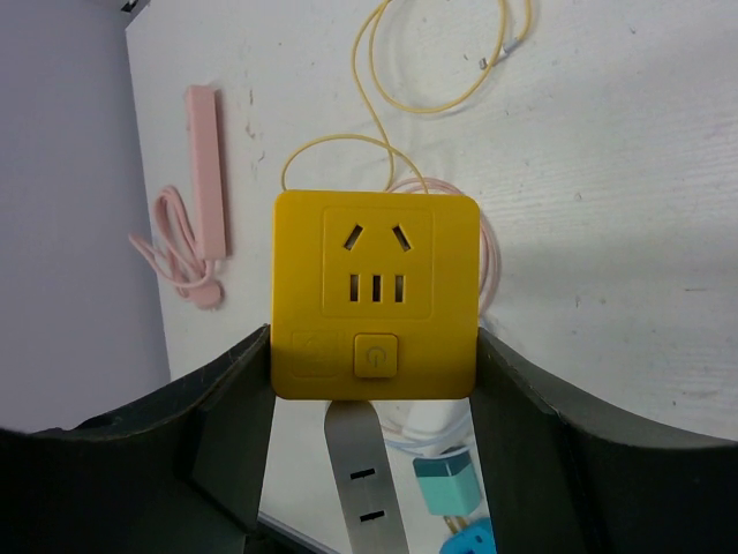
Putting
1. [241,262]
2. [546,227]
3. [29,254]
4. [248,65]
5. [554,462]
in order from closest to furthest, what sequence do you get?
[554,462] → [546,227] → [248,65] → [241,262] → [29,254]

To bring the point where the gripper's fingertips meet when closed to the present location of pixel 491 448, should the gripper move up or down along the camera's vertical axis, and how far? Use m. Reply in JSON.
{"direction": "down", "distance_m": 0.024}

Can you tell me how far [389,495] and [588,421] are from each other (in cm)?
7.5

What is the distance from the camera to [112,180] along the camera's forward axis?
70.3 centimetres

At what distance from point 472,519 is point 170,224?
1.801ft

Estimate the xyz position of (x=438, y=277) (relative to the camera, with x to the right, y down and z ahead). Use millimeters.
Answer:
(17, -2, 128)

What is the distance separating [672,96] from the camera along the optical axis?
0.789 ft

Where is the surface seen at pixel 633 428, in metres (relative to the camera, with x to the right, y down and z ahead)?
(0.039, 0.022, 0.069)

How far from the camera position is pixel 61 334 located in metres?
0.648

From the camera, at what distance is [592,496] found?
0.063 metres

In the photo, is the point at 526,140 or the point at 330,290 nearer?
the point at 330,290

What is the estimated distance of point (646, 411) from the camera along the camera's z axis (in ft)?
0.874

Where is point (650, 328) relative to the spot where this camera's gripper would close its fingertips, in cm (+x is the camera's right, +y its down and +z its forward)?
(15.9, 0.8, 11.1)

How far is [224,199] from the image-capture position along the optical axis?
550 mm

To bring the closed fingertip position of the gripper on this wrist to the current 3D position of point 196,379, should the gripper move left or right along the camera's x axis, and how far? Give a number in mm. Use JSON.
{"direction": "left", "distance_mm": 38}

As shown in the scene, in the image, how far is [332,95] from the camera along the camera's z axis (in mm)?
409

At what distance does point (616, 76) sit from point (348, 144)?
0.218 meters

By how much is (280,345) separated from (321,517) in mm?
441

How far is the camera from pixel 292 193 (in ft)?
0.412

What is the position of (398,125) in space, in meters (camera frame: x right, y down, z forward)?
(0.016, -0.128, 0.364)

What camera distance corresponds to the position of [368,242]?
0.415ft

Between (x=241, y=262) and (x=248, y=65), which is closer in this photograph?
(x=248, y=65)

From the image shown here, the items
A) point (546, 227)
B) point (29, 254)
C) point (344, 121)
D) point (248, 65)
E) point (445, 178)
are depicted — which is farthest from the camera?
point (29, 254)

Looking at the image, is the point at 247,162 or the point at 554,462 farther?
the point at 247,162

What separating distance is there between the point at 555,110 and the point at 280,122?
283 mm

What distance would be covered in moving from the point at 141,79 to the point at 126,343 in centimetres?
40.4

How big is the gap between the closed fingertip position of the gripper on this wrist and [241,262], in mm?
426
